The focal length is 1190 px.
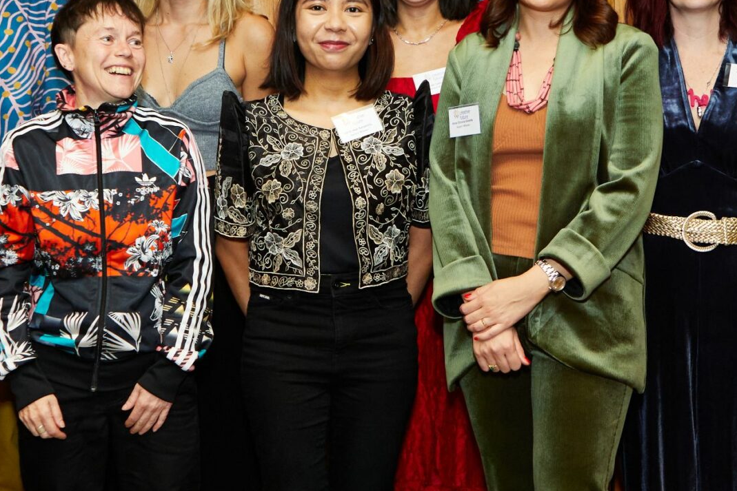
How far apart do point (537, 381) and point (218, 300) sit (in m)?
0.98

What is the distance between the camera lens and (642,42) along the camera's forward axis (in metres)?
2.41

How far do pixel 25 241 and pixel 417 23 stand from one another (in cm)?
114

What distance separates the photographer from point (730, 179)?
8.67 ft

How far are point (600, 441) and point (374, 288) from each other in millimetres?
539

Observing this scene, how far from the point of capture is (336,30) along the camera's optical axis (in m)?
2.45

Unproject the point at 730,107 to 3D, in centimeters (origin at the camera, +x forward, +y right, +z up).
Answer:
(263, 78, 30)

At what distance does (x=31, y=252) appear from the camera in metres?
2.44

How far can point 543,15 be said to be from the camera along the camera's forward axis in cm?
245

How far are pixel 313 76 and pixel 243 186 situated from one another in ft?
0.92

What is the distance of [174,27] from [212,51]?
15cm

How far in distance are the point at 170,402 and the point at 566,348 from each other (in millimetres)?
811

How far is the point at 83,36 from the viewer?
2.45 m

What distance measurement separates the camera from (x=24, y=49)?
2.90 meters

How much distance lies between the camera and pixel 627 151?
2358 millimetres

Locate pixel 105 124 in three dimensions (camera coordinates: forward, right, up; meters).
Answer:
(2.46, -0.55, 0.25)

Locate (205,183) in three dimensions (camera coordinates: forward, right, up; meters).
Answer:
(2.53, -0.35, 0.13)

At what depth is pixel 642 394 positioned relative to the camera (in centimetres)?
270
